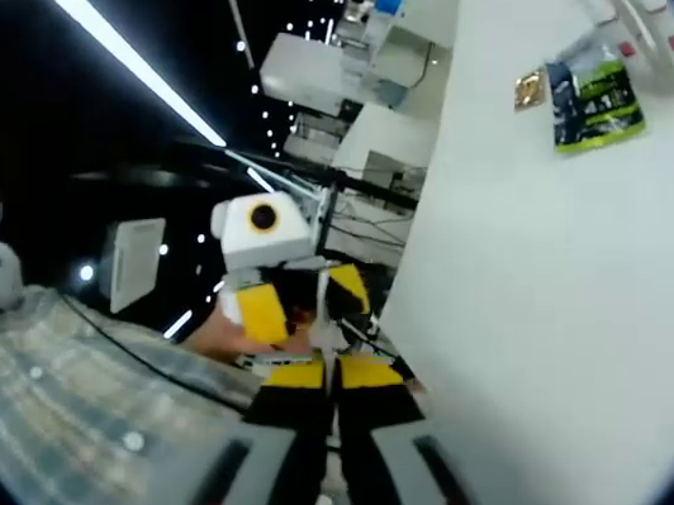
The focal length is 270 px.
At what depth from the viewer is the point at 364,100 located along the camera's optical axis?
3747 mm

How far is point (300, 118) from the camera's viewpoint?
4855 mm

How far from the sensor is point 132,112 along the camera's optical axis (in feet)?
5.58

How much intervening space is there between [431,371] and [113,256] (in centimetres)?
268.7

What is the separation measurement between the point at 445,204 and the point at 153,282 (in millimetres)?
3320

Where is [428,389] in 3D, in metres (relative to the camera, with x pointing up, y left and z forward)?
(-0.181, -0.120, 0.301)

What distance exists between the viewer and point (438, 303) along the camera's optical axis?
13.95 inches

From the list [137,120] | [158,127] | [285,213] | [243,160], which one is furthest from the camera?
[158,127]

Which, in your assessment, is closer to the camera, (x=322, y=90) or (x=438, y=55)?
(x=438, y=55)

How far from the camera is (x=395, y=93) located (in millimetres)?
3452

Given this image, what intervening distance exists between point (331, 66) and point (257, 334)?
4599 mm

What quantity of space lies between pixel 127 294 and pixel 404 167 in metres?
2.94

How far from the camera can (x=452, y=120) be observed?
44.2 cm

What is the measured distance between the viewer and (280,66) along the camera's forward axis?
3533mm

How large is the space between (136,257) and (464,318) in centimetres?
293.5

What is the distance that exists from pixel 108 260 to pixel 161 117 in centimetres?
162.4

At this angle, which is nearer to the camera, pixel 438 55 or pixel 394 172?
pixel 394 172

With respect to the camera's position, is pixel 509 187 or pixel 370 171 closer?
pixel 509 187

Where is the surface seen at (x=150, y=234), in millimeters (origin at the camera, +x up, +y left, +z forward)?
(169, 2040, 2379)

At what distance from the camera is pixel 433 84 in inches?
95.30

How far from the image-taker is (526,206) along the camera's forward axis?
23.0 cm

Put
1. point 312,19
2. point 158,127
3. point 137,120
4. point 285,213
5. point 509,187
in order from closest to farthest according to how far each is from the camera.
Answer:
1. point 285,213
2. point 509,187
3. point 137,120
4. point 158,127
5. point 312,19

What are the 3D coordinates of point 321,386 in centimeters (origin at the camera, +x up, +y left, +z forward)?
(-5.0, 0.6, 9.0)
